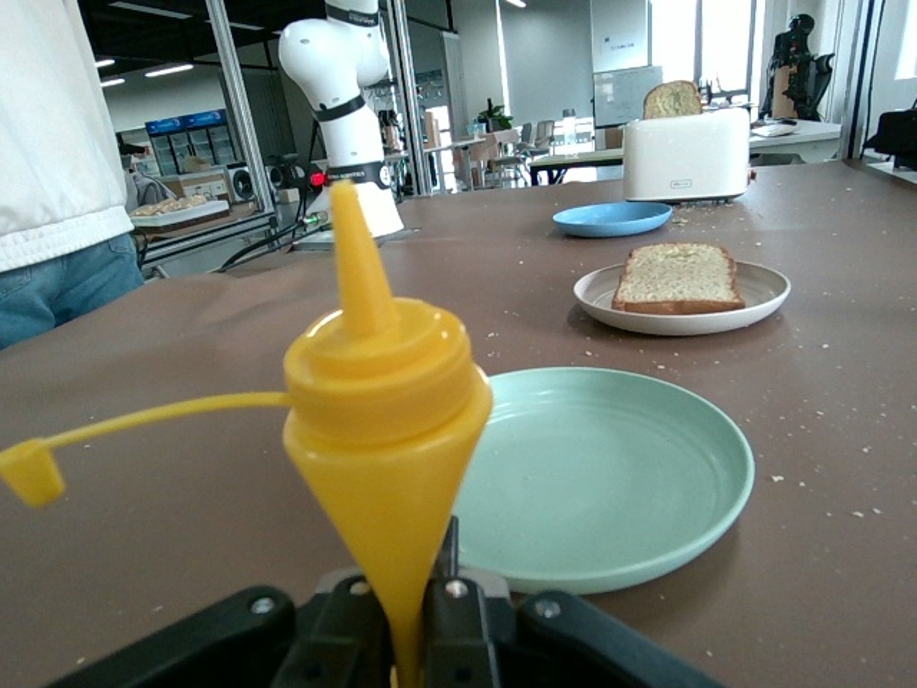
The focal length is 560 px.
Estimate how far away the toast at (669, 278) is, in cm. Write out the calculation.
Real size ~ 10.6 cm
Opposite edges: (621, 278), (735, 278)
Size in the image = 735 - 621 = 114 px
Depth = focal length * real size / size in the image = 560 * 10.6 / 114 = 52.1 cm
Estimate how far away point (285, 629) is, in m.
0.107
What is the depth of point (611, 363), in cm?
45.3
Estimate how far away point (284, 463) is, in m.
0.370
